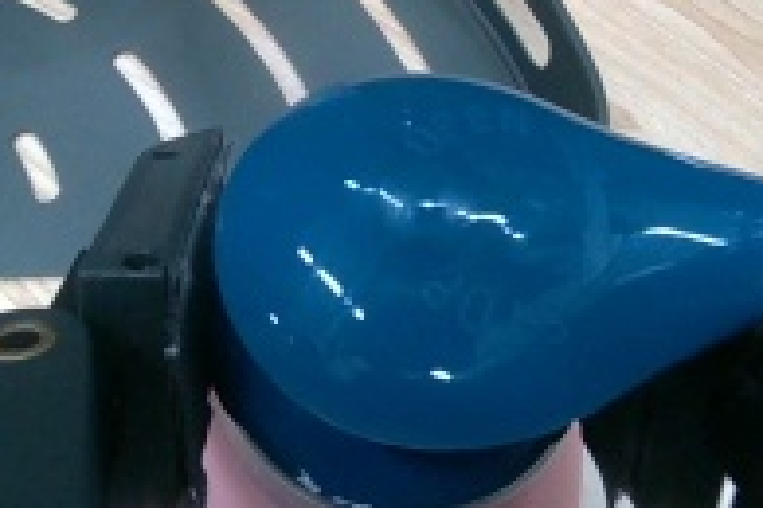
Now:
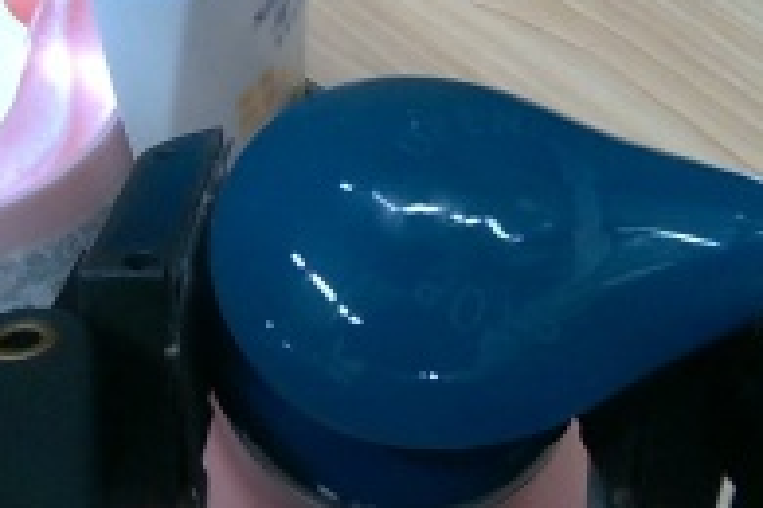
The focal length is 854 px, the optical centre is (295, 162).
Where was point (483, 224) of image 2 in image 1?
moved
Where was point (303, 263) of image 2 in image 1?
moved
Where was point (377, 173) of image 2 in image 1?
moved
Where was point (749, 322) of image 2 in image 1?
on the gripper
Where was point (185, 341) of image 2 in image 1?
on the gripper
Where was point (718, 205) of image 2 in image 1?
on the gripper
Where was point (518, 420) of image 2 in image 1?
on the gripper
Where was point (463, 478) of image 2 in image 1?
on the gripper
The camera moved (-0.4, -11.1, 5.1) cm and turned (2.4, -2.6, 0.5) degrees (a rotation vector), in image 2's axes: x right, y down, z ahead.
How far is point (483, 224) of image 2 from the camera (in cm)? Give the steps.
Same point in image 1: it moved, so can't triangulate
Depth by eye ≈ 7.0 cm
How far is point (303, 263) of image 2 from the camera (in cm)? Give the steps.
Same point in image 1: it moved, so can't triangulate
Depth by eye ≈ 7.1 cm
